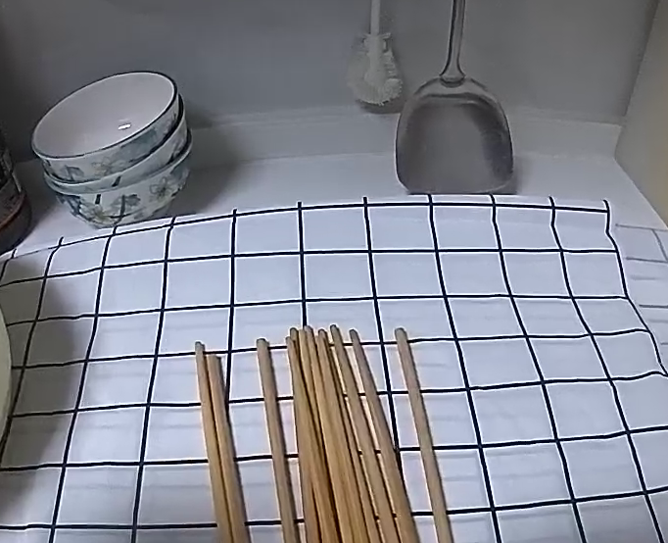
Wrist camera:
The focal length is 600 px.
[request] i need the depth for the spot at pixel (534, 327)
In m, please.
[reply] Around 0.39 m.
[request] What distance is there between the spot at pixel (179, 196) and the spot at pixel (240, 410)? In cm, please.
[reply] Around 23 cm.
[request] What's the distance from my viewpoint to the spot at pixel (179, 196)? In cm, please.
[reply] Around 50 cm.
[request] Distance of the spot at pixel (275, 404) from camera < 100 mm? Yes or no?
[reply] No.
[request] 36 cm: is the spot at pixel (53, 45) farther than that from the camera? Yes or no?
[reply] Yes.
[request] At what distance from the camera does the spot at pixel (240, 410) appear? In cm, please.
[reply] Around 34 cm.
